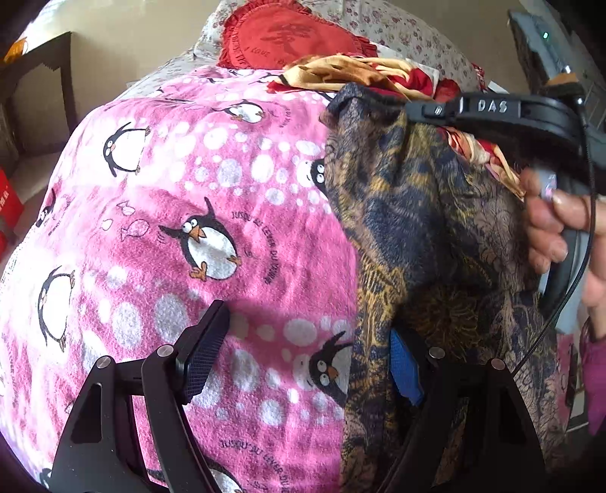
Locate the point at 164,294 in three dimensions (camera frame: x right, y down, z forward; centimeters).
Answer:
(-6.8, 2.3, 10.1)

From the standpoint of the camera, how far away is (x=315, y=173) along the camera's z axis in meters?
0.167

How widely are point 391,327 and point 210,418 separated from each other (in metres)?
0.096

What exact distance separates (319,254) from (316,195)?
0.145 feet

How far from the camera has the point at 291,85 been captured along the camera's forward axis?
0.674ft

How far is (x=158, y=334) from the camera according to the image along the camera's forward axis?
0.091 m

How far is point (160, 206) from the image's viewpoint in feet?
0.421

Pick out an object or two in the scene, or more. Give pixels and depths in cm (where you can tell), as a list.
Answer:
- dark brown-and-navy patterned garment (424, 235)
- pink penguin blanket (196, 235): 12.7 cm

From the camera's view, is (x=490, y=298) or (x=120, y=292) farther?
(x=490, y=298)

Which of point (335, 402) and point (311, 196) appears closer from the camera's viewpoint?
point (335, 402)

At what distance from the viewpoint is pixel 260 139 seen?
16.5 cm

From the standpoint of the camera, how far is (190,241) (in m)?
0.124

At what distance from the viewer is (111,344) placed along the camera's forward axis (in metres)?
0.078

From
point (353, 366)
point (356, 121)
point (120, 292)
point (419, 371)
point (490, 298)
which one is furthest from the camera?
point (490, 298)

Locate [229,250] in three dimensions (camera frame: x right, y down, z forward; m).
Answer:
(-0.041, 0.001, 0.131)

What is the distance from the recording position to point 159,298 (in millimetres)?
99

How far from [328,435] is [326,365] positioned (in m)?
0.043

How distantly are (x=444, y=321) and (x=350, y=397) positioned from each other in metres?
0.090
